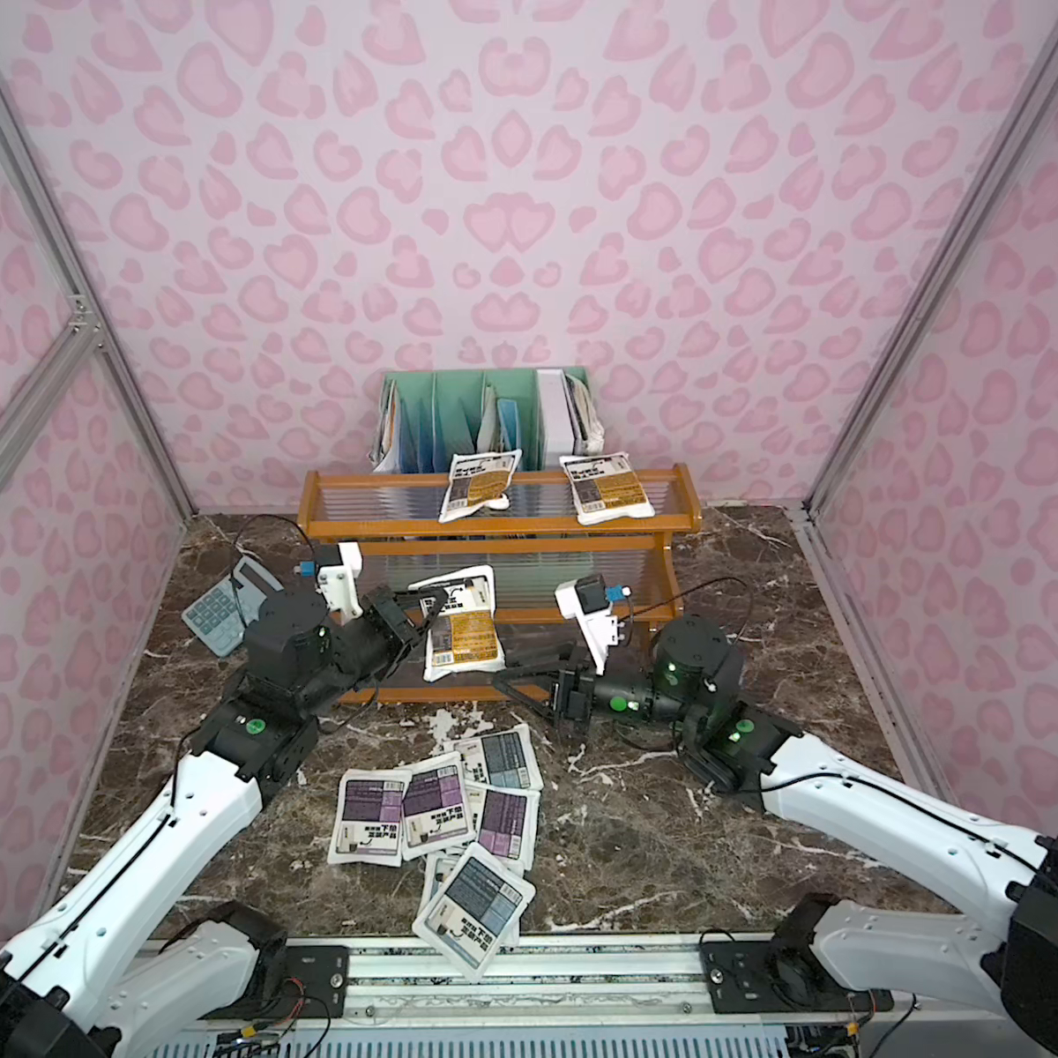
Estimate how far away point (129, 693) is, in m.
1.011
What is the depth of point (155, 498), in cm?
119.4
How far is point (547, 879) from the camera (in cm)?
82.5
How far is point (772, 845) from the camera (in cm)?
84.9
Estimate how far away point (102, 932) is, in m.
0.423
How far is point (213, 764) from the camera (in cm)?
52.2
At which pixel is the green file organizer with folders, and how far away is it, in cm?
(434, 416), 108.6 cm
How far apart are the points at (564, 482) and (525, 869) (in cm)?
49.2
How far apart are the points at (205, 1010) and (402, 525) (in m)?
0.521
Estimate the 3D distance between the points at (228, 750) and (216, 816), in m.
0.056
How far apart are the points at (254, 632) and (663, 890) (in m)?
0.608
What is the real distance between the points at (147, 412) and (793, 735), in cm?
104.4
